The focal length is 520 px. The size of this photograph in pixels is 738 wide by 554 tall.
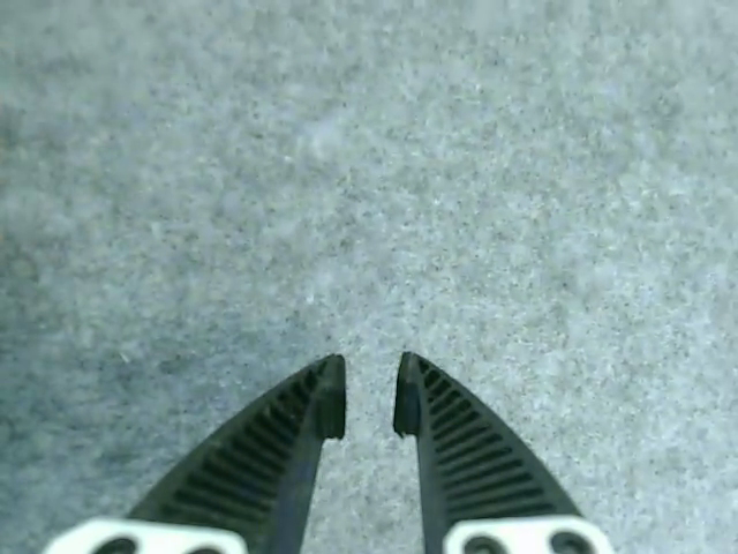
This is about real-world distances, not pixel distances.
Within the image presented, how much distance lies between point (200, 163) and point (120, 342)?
0.186 feet

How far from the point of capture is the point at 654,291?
0.670ft

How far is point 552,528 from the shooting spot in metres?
0.076

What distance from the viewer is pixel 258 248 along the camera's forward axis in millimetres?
160

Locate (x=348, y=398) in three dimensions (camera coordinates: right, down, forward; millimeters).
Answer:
(-5, 40, 161)

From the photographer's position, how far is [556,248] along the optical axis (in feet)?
0.637

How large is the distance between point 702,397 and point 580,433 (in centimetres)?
5.7

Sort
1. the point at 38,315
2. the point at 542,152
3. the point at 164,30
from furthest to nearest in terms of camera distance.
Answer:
the point at 542,152 > the point at 164,30 > the point at 38,315

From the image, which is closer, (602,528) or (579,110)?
(602,528)

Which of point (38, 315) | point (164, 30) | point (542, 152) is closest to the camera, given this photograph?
point (38, 315)

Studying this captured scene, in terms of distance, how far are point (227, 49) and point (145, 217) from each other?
0.060 metres

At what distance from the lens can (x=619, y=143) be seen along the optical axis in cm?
21.1

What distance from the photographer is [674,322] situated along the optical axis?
204mm

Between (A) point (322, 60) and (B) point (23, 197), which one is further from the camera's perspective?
(A) point (322, 60)

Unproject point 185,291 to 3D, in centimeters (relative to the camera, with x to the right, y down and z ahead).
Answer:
(-5.2, 0.7, 15.2)

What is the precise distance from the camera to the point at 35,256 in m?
0.142

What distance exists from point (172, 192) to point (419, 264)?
8.1 cm

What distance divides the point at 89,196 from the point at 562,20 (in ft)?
0.615

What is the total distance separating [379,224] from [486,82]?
2.82 inches

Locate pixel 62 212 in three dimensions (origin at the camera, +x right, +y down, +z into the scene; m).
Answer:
(-0.084, -0.015, 0.146)

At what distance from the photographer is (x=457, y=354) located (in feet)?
0.573

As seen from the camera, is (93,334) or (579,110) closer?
(93,334)

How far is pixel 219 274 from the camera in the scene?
0.156 m
